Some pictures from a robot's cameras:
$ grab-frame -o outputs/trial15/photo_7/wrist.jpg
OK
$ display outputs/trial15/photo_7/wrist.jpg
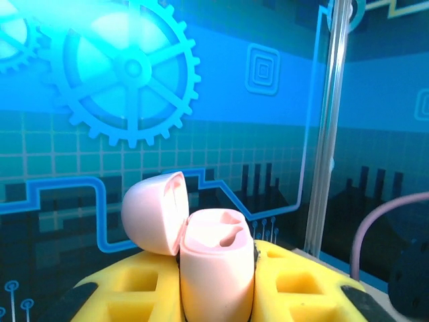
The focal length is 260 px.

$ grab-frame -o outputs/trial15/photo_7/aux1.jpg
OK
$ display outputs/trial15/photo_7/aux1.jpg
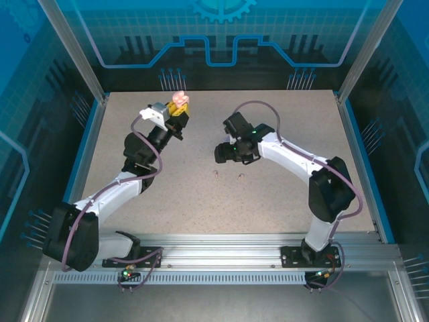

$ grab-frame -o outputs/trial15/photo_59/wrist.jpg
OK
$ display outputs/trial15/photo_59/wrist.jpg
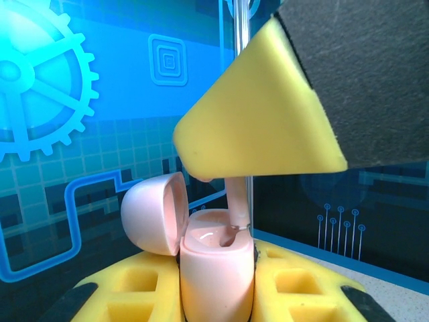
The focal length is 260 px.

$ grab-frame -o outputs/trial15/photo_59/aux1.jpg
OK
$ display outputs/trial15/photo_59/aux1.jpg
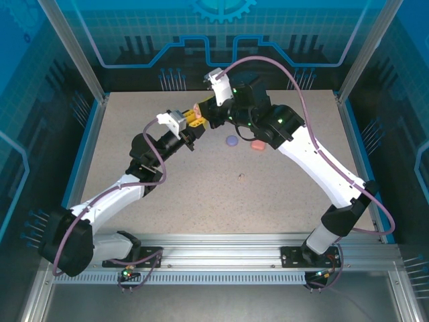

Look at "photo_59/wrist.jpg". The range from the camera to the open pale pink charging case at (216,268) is 6.5 centimetres.
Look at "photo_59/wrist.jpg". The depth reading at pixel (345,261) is 70.4 centimetres.
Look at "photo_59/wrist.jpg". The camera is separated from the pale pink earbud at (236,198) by 7.8 centimetres.
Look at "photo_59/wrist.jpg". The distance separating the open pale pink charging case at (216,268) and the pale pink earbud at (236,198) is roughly 2.2 centimetres.
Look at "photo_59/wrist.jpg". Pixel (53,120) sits 46.6 centimetres from the camera.
